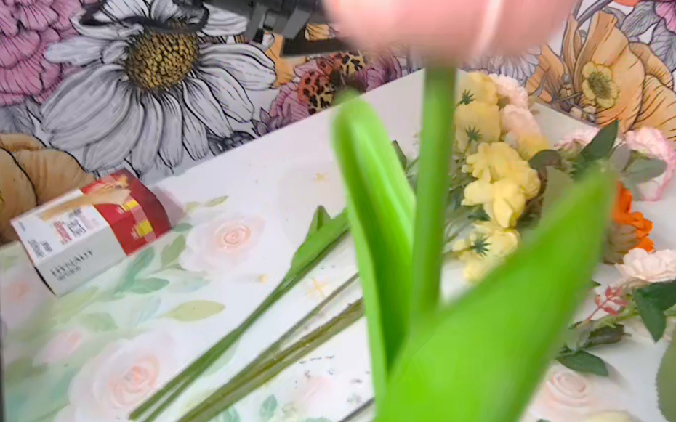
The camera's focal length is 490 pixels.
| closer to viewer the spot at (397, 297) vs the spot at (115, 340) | the spot at (397, 297) |
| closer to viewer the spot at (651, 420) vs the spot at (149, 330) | the spot at (651, 420) |
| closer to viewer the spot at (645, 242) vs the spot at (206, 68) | the spot at (645, 242) |
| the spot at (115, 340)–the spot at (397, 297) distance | 0.467 metres |
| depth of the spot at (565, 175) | 0.440 metres |
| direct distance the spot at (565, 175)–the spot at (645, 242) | 0.089 metres |
